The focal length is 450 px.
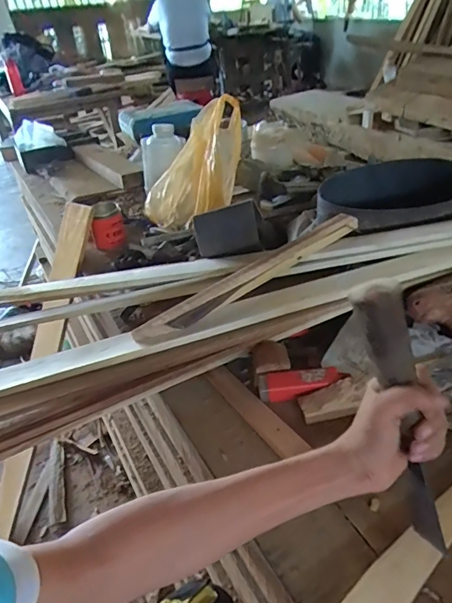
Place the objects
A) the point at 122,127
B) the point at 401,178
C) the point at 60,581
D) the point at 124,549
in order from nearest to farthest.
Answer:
the point at 60,581, the point at 124,549, the point at 401,178, the point at 122,127

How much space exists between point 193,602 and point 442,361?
1.401ft

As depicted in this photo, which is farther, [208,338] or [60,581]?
[208,338]

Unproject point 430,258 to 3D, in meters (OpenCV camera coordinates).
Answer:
(0.300, -0.063, 0.662)

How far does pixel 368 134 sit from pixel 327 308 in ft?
2.990

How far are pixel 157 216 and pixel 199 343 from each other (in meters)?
0.581

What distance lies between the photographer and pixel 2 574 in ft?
0.758

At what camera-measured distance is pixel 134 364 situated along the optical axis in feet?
1.921

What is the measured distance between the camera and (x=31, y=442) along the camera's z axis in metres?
0.584

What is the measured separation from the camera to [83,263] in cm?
102.6

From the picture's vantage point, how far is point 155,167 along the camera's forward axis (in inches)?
48.28

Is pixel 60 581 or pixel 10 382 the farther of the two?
pixel 10 382

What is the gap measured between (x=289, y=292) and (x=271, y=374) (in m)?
0.123

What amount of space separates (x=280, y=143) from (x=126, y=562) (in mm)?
995

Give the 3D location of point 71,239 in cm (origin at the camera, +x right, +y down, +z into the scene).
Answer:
(-35.6, -14.3, 104.1)

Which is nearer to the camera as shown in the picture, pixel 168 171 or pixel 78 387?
pixel 78 387

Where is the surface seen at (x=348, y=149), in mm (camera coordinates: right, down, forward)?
(403, -499, 1481)

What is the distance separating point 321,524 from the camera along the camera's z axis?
0.456 meters

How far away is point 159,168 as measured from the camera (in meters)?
1.231

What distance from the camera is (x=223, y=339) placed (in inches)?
23.63

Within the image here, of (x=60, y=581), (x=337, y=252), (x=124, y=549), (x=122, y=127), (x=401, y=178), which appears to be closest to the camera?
(x=60, y=581)

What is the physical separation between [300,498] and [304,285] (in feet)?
1.180

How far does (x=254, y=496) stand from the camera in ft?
1.109
